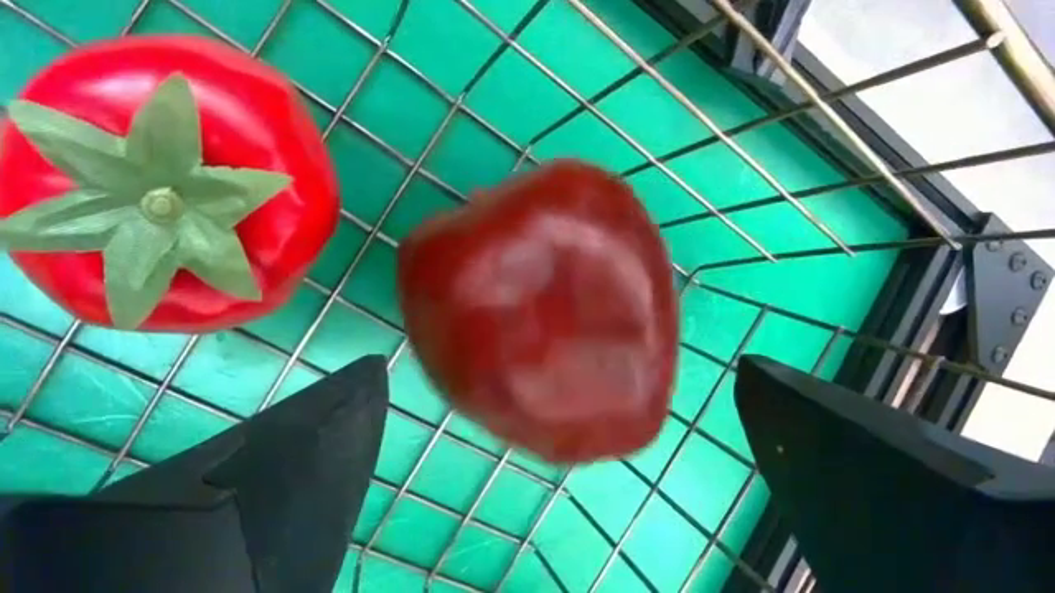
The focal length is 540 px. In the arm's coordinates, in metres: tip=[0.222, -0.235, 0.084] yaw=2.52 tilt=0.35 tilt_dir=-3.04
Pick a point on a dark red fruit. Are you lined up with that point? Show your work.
Dark red fruit: pixel (543, 331)
Where the gripper would land: (544, 357)
Gap right in the image: about 0.000 m
Gap up in the image: about 0.007 m
Image right, in the arm's axes = (cos(yaw), sin(yaw)) = (cos(2.52), sin(2.52)) = (-0.813, 0.582)
Image up, in the arm's axes = (-sin(yaw), cos(yaw)) = (-0.582, -0.813)
Move = gap right * image right + gap up * image up = 0.000 * (-0.813, 0.582) + 0.007 * (-0.582, -0.813) = (-0.004, -0.006) m
Target = tip + move = (0.222, -0.235) + (-0.004, -0.006) = (0.218, -0.241) m
Distance to move = sqrt((-0.004)^2 + (-0.006)^2) = 0.007 m
Lined up (within 0.02 m)? 0.007 < 0.02, so yes
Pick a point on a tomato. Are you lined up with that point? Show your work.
Tomato: pixel (157, 183)
Where the gripper would land: (544, 357)
Gap right in the image: about -0.079 m
Gap up in the image: about 0.040 m
Image right, in the arm's axes = (cos(yaw), sin(yaw)) = (cos(2.52), sin(2.52)) = (-0.813, 0.582)
Image up, in the arm's axes = (-sin(yaw), cos(yaw)) = (-0.582, -0.813)
Move = gap right * image right + gap up * image up = -0.079 * (-0.813, 0.582) + 0.040 * (-0.582, -0.813) = (0.041, -0.078) m
Target = tip + move = (0.222, -0.235) + (0.041, -0.078) = (0.263, -0.313) m
Distance to move = sqrt(0.041^2 + (-0.078)^2) = 0.088 m
Lined up (within 0.02 m)? 0.088 >= 0.02, so no
